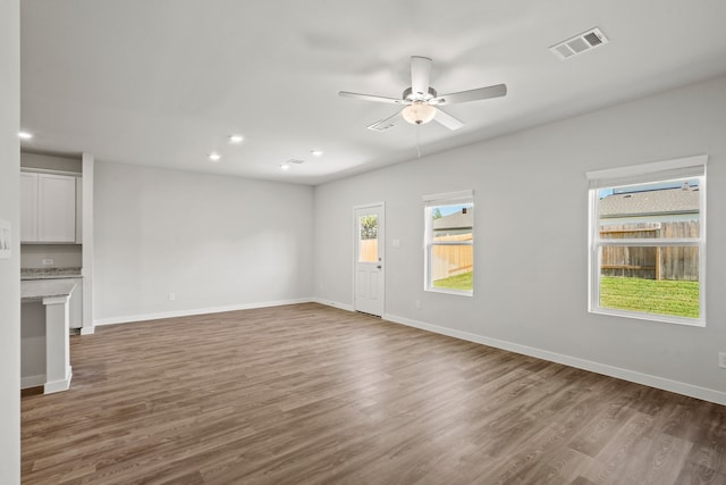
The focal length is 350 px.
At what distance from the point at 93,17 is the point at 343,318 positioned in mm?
5177

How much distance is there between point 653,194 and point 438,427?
3062 mm

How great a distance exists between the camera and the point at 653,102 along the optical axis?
3.31 meters

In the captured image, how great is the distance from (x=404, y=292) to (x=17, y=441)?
5.09 meters

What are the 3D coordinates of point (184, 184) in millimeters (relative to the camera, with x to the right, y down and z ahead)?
(-3341, -1082, 6574)

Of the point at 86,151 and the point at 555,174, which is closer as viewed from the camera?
the point at 555,174

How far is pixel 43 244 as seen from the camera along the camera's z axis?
538cm

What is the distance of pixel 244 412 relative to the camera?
2787 millimetres

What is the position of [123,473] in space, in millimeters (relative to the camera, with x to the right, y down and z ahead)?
(-1401, 1345, 2053)

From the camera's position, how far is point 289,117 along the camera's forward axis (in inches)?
153

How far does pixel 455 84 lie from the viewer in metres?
3.07

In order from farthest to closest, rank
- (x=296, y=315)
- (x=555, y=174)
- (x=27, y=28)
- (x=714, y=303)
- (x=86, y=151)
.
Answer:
1. (x=296, y=315)
2. (x=86, y=151)
3. (x=555, y=174)
4. (x=714, y=303)
5. (x=27, y=28)

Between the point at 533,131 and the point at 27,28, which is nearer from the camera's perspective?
the point at 27,28

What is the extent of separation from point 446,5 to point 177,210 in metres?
5.96

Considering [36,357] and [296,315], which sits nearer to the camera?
[36,357]

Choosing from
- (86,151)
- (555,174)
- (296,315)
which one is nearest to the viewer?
(555,174)

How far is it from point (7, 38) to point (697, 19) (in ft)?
11.5

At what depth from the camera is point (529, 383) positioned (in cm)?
338

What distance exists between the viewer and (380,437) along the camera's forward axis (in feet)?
7.98

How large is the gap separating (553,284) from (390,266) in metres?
2.79

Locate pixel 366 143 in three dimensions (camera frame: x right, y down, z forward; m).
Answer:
(0.06, -1.37, 4.89)

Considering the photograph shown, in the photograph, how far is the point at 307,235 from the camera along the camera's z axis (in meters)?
8.22

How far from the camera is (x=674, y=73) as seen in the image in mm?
2904
